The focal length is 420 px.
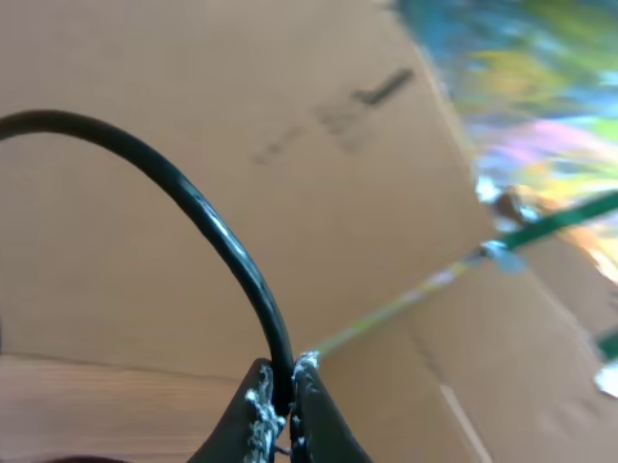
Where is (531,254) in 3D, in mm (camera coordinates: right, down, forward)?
(514, 52, 989)

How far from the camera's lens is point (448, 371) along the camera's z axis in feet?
3.26

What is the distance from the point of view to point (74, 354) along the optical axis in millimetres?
721

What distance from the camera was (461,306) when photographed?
102.8cm

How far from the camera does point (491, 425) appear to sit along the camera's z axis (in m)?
0.91

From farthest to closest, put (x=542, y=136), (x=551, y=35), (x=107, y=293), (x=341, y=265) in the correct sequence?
1. (x=551, y=35)
2. (x=542, y=136)
3. (x=341, y=265)
4. (x=107, y=293)

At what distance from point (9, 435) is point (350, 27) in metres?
0.71

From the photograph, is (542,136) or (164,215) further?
(542,136)

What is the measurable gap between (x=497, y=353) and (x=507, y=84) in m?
0.74

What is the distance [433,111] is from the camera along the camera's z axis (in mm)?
605

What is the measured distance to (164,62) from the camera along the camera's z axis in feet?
1.33

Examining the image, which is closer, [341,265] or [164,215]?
[164,215]

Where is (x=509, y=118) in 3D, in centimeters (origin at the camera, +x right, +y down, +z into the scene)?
(53.7, -30.3, 114.5)

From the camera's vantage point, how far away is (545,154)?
1055 mm

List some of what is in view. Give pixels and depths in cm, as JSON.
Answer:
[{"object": "cardboard wall", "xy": [135, 323], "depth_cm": 72.5}]

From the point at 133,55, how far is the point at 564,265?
3.119ft

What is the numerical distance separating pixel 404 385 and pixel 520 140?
2.264 feet

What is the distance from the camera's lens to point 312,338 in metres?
1.07
